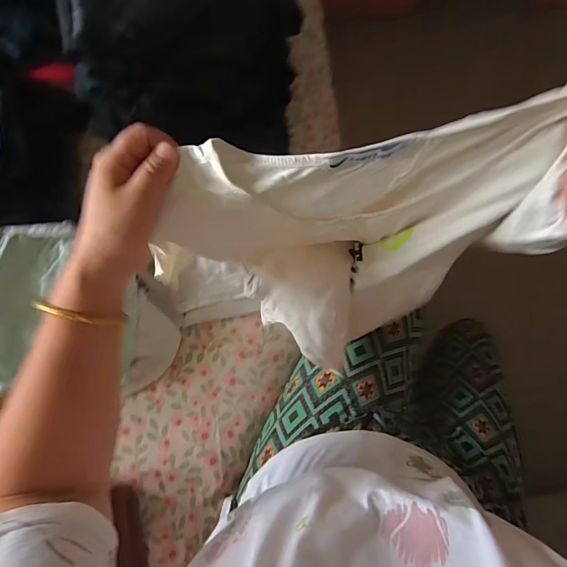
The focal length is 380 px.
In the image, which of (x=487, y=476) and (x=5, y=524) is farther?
(x=487, y=476)

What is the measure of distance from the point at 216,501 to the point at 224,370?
0.189 m

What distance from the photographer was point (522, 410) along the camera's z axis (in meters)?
1.054

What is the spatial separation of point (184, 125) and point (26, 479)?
473mm

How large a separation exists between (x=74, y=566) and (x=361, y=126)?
127.8 cm

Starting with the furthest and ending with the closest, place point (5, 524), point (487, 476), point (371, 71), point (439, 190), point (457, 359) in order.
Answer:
point (371, 71)
point (457, 359)
point (487, 476)
point (439, 190)
point (5, 524)

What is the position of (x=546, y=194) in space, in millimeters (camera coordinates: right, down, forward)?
(204, -68, 290)

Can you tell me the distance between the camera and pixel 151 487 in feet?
1.736

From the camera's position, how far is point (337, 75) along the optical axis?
1.178 m

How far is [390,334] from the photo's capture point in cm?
54.6

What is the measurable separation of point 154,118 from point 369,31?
2.822 ft

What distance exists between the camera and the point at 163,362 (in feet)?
1.879

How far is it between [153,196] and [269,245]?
14.8 centimetres

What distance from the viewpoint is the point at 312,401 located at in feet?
1.658

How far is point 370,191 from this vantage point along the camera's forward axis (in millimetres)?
329

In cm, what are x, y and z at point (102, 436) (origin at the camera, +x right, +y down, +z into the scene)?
(-15.2, 12.9, 31.2)

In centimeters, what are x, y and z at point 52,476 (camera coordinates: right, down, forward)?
(-17.4, 14.6, 27.9)

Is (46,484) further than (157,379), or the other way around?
(157,379)

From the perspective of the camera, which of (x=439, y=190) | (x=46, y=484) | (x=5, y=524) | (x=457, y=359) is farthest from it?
(x=457, y=359)

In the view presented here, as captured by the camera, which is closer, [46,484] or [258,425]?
[46,484]

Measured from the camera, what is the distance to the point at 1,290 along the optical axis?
1.547 ft

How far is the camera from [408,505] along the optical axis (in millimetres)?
262

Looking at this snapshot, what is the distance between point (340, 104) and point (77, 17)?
0.912 m
